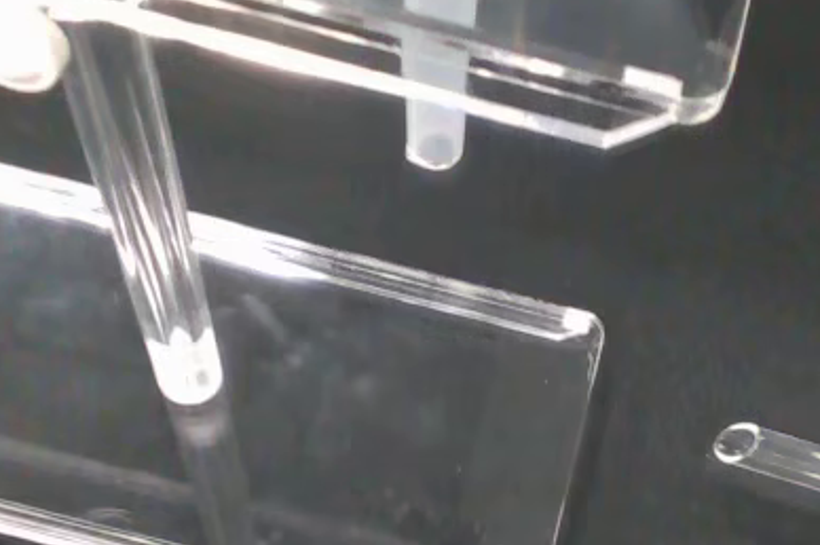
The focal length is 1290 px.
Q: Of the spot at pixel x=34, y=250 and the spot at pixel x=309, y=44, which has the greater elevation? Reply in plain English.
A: Of the spot at pixel x=34, y=250 and the spot at pixel x=309, y=44, the spot at pixel x=309, y=44 is higher.
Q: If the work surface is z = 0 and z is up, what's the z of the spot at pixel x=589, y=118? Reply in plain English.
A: Relative to the work surface, the height of the spot at pixel x=589, y=118 is 17.8 cm.
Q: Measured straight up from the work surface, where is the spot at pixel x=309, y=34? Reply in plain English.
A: Relative to the work surface, the height of the spot at pixel x=309, y=34 is 17.8 cm.
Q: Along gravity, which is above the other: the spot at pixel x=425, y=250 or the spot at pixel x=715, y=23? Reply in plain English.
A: The one that's higher is the spot at pixel x=715, y=23.
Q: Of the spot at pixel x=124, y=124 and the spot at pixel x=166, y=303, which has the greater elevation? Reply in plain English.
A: Of the spot at pixel x=124, y=124 and the spot at pixel x=166, y=303, the spot at pixel x=124, y=124 is higher.
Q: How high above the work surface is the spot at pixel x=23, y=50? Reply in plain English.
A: Relative to the work surface, the height of the spot at pixel x=23, y=50 is 15.3 cm.
